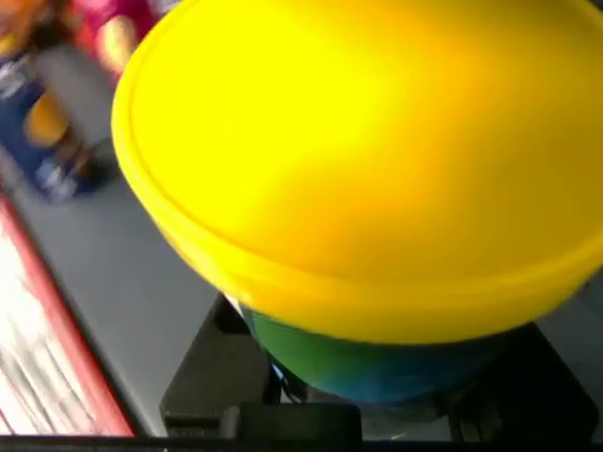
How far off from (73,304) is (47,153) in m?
0.128

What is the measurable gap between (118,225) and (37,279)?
7.2cm

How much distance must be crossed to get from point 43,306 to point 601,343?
40.6cm

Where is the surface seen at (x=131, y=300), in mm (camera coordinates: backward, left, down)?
(-310, 124, 55)

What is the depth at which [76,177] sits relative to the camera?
0.376 m

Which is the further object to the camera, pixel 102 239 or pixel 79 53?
pixel 79 53

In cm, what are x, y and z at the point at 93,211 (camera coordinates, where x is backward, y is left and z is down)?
(-36.7, 18.0, -1.3)

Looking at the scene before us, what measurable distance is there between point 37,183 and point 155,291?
146mm

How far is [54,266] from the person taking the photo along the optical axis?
1.087 feet

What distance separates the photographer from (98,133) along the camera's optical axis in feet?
1.460

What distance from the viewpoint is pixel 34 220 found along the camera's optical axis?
36.5cm

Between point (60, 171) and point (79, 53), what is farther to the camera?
point (79, 53)

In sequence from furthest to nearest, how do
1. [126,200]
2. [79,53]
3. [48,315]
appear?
[79,53] → [126,200] → [48,315]

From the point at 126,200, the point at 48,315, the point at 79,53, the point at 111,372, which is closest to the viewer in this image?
the point at 111,372

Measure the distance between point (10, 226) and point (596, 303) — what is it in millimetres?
475

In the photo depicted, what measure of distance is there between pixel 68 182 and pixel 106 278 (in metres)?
0.106

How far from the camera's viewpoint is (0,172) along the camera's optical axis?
1.341ft

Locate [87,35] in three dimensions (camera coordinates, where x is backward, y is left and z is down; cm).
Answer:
(-51.3, 25.9, -23.2)

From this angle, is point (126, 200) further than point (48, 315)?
Yes

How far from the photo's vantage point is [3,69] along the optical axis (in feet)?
0.968

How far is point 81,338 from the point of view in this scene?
0.303 meters

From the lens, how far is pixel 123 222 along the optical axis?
1.174 ft

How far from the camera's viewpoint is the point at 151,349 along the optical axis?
0.937 ft
